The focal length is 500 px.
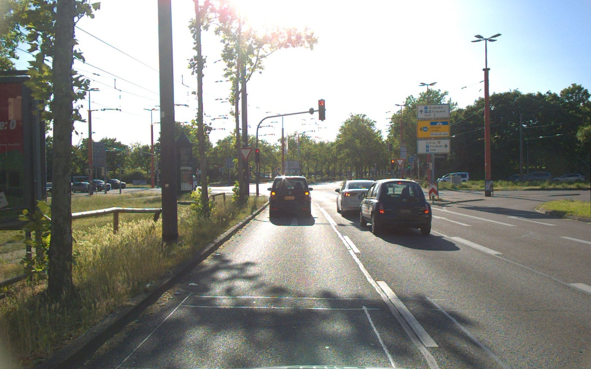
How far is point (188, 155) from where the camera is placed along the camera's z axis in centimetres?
4180

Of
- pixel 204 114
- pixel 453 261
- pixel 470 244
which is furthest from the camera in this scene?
pixel 204 114

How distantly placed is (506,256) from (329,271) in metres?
4.05

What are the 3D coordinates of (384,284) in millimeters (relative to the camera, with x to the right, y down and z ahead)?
(1249, 1450, 7338)

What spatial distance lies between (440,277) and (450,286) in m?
0.69

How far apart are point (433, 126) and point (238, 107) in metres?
15.8

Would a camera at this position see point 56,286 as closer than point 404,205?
Yes

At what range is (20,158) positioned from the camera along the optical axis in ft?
21.2

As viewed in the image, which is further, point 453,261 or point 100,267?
point 453,261

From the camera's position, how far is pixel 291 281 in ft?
24.7

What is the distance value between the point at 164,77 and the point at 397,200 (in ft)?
23.0

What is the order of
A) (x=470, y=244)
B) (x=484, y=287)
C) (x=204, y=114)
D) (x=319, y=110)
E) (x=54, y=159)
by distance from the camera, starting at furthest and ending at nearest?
(x=319, y=110) → (x=204, y=114) → (x=470, y=244) → (x=484, y=287) → (x=54, y=159)

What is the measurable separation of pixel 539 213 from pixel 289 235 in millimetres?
12934

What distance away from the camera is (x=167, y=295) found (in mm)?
6399

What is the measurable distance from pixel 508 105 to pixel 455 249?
73.2 m

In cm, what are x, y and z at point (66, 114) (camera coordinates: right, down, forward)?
(-255, -70, 543)

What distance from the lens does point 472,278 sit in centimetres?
778

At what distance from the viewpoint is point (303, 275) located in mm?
7917

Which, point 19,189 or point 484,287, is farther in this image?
point 484,287

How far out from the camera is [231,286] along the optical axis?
7.11 metres

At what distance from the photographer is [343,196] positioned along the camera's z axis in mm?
20603

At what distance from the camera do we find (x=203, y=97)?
597 inches

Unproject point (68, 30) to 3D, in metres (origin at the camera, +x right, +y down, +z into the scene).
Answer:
(-2.53, -1.57, 5.42)
